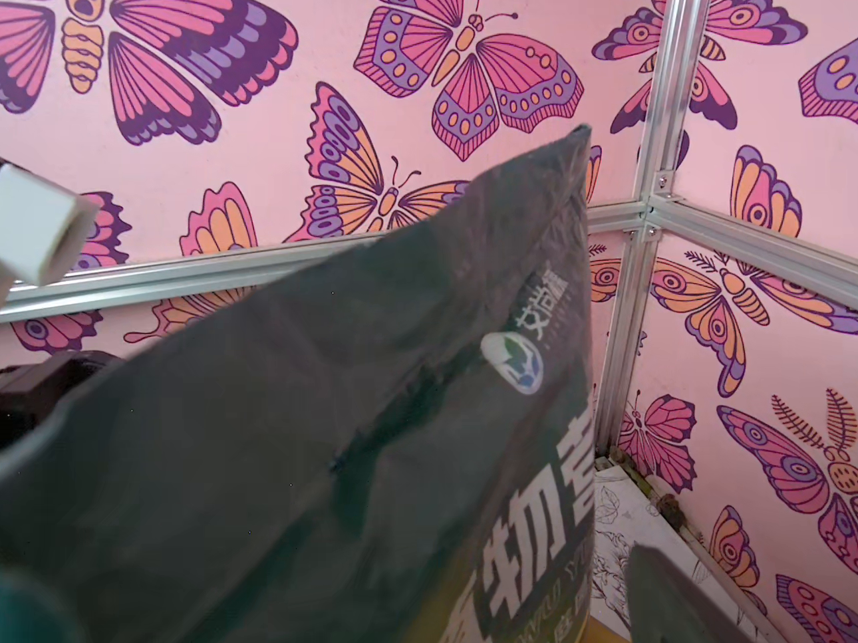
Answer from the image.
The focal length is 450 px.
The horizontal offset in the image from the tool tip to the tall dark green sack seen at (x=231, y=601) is 3 centimeters to the left.
